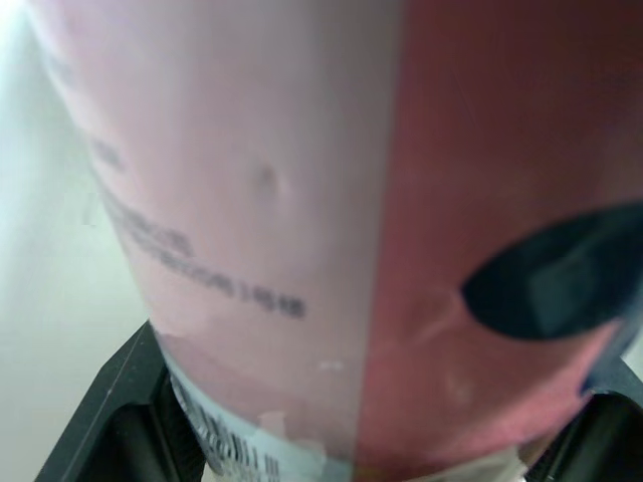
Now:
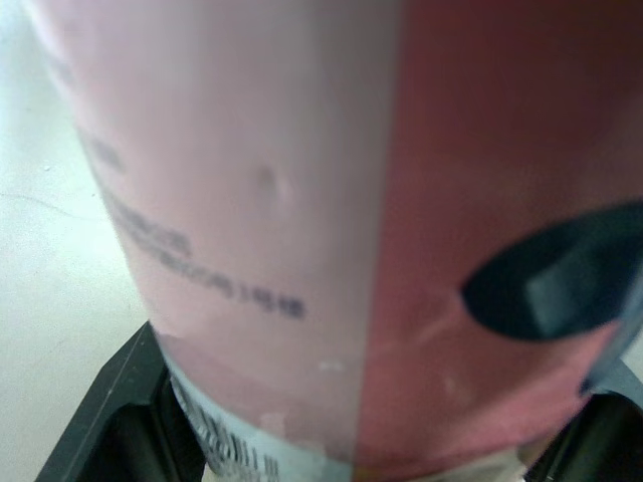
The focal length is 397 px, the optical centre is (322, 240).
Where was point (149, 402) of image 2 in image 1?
on the gripper
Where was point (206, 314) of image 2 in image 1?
moved
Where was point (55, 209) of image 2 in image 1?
hidden
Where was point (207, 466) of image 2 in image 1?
on the gripper
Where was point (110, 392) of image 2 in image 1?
on the gripper
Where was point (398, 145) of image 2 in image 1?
moved
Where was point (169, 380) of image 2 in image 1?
on the gripper
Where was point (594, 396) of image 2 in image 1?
on the gripper
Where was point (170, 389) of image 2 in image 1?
on the gripper
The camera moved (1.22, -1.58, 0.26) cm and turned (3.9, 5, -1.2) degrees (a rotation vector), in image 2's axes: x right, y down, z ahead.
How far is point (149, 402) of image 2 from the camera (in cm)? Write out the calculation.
Same point in image 1: it moves with the camera, so can't triangulate
Depth by eye ≈ 5.8 cm
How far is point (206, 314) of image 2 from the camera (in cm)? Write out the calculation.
Same point in image 1: it moved, so can't triangulate
Depth by eye ≈ 5.5 cm
